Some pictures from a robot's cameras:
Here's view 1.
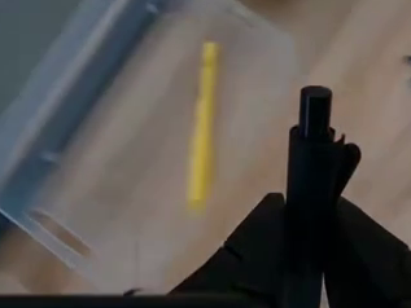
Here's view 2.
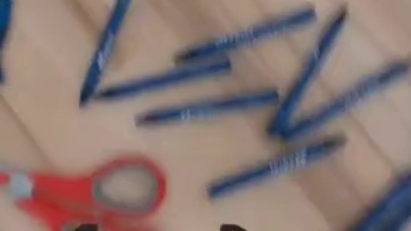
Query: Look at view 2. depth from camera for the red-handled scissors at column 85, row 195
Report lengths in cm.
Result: 27.3 cm.
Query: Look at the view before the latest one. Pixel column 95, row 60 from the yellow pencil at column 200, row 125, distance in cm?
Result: 9.6 cm.
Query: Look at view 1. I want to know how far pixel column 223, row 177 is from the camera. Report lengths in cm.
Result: 33.7 cm.
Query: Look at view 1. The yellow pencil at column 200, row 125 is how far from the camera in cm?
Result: 33.8 cm.
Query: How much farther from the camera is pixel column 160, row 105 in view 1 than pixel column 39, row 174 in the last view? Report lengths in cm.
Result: 7.5 cm.
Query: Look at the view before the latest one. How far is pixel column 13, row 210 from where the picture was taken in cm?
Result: 36.5 cm.
